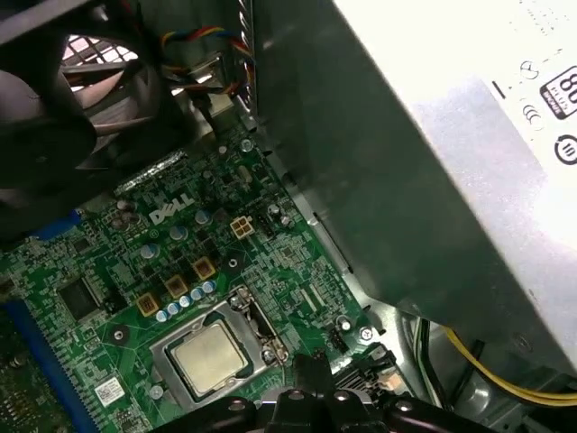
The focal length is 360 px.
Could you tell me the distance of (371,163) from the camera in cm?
10.6

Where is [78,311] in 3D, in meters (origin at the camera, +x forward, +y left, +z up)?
(0.197, 0.117, -0.051)

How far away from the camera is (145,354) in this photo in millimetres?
200

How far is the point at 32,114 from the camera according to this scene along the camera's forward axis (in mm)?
98

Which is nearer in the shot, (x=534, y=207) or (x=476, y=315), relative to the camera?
(x=534, y=207)

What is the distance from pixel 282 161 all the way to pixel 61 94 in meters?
0.132

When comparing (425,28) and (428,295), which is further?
(428,295)

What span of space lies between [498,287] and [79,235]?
0.208 m

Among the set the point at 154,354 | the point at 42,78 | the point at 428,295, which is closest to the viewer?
the point at 42,78

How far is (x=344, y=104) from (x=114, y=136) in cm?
10.2

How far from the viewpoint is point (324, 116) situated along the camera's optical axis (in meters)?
0.119

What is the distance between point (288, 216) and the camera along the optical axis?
0.213 m

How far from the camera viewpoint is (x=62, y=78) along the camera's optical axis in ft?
0.367

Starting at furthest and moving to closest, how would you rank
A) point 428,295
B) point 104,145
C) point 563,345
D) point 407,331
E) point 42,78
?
point 407,331 → point 104,145 → point 428,295 → point 42,78 → point 563,345

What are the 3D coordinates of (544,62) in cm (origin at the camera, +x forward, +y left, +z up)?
(7.8, -5.7, 3.5)

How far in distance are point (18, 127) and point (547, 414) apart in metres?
0.289

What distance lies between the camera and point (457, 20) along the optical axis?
7.8cm

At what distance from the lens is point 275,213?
0.206 metres

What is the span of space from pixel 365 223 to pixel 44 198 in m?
0.133

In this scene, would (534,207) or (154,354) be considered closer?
(534,207)

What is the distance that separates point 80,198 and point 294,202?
0.112 meters

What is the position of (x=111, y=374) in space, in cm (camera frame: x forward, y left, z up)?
(19.8, 9.9, -8.6)

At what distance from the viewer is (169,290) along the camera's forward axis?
20.4cm
